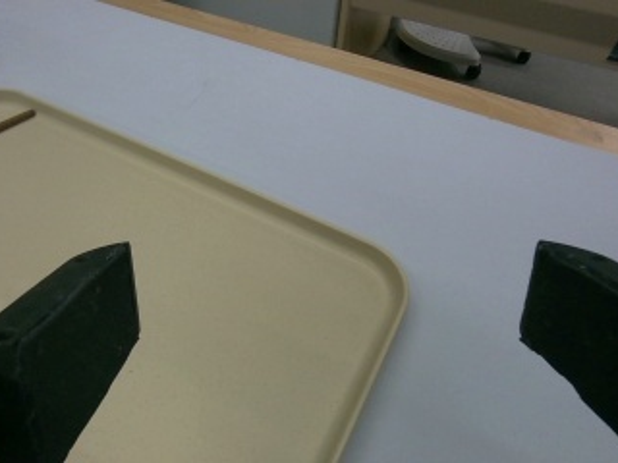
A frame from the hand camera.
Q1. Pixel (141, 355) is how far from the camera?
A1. Its depth is about 0.201 m.

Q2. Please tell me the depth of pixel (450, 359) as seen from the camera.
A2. About 0.217 m.

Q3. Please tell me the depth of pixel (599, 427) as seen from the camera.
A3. 0.201 m.

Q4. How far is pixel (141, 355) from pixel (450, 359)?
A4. Approximately 0.155 m.

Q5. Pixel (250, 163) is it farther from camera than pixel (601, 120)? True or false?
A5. false

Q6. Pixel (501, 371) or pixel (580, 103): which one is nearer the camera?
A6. Pixel (501, 371), by the look of it.

